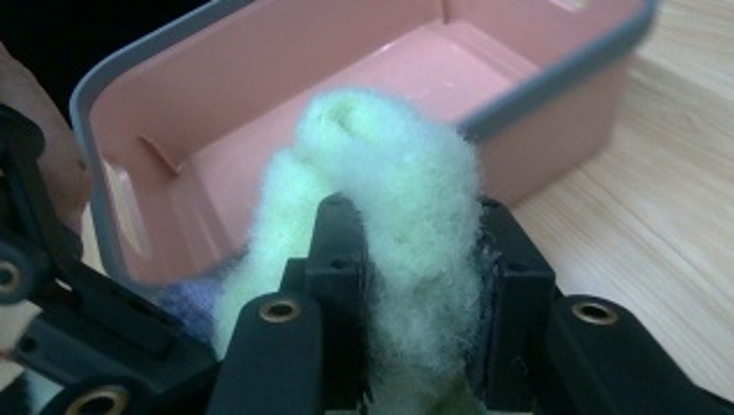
Of the point at <288, 40> and the point at <700, 413>, the one nearer the lens is the point at <700, 413>.
Taking depth into account, the point at <114, 309> and the point at <519, 288> are 0.074 meters apart.
Measured from the camera, the point at <478, 381> is 0.083 meters away.
As far as I can tell, the point at <325, 200> is 0.093 meters from the camera.
